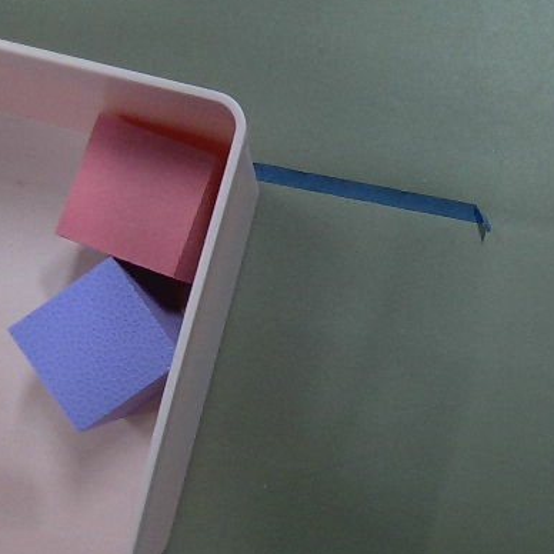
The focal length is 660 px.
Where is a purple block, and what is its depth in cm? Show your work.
Pixel: (100, 340)
Edges: (47, 386), (160, 306)
Size in the image = sqrt((160 - 47)^2 + (386 - 306)^2) = 138 px
Actual size: about 6.4 cm
Distance = focal length * actual size / size in the image = 660 * 6.4 / 138 = 30.6 cm
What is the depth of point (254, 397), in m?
0.37
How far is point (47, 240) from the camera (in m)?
0.37
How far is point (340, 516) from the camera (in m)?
0.37
